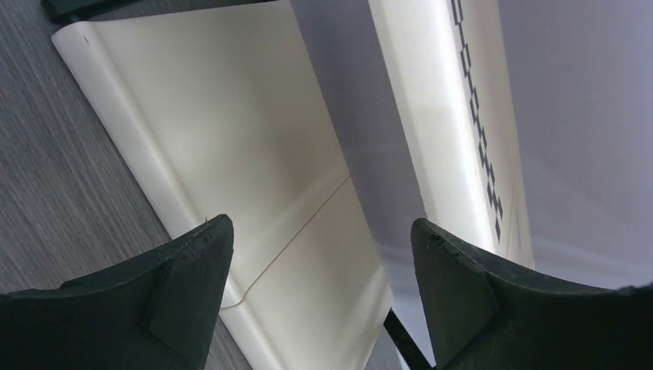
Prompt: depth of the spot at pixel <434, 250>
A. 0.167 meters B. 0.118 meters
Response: B

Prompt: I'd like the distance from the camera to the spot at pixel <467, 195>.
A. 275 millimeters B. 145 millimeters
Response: B

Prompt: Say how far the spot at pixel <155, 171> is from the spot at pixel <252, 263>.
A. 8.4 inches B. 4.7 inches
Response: B

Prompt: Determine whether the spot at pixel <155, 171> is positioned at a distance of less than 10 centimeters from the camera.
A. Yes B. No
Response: B

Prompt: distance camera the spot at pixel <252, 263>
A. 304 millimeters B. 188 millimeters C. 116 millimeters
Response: A

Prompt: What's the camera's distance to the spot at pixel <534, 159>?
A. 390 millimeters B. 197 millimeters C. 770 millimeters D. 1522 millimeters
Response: A

